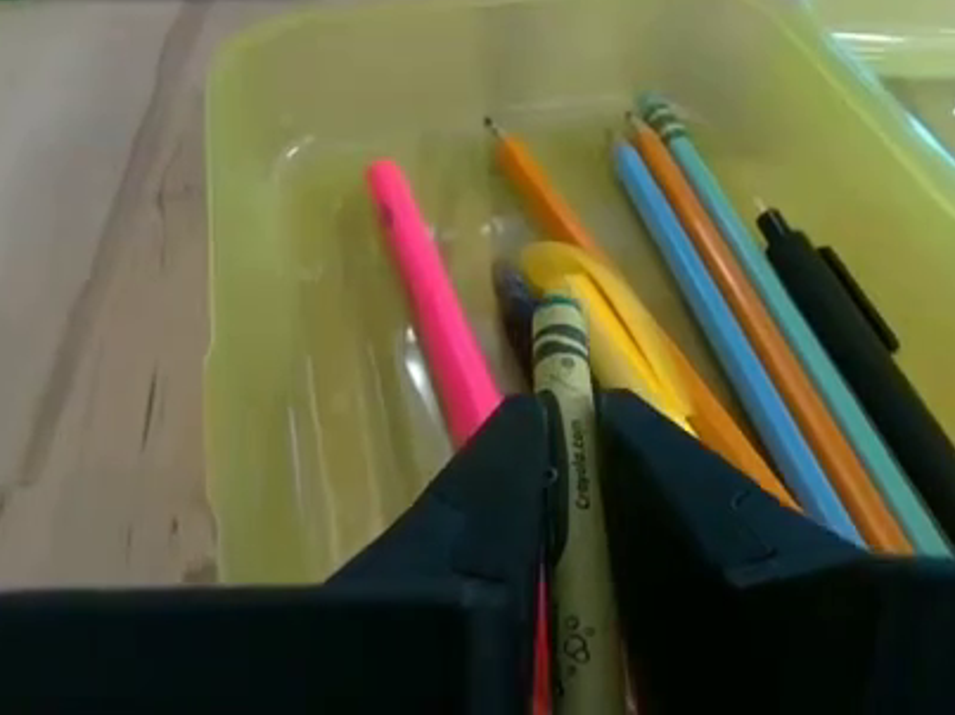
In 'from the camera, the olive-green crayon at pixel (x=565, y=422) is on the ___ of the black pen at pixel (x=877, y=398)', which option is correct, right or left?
Left.
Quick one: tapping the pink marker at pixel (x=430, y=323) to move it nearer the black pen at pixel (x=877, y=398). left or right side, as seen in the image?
Left.
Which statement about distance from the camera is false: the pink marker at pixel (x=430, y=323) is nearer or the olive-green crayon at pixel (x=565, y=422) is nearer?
The pink marker is nearer.
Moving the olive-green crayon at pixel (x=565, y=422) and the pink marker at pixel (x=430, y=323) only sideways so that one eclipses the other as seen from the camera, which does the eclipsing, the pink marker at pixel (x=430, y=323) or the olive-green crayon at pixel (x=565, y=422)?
The olive-green crayon.
